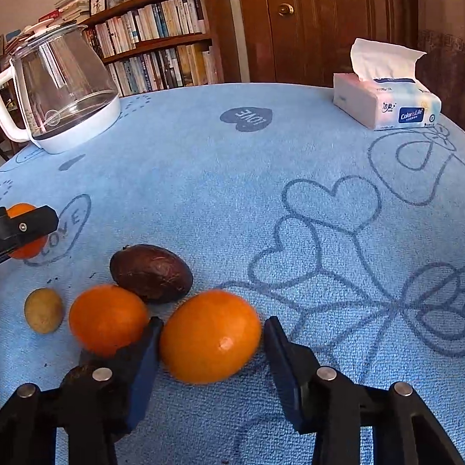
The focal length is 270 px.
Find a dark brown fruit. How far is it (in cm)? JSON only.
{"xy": [151, 272], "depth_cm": 12.0}
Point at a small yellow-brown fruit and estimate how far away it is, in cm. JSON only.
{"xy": [42, 310], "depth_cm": 13.2}
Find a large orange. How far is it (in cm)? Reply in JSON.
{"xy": [209, 336], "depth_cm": 9.8}
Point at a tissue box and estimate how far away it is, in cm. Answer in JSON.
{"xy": [386, 92], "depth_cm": 20.1}
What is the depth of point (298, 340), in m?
0.119
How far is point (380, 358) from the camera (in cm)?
10.3
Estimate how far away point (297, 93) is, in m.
0.315
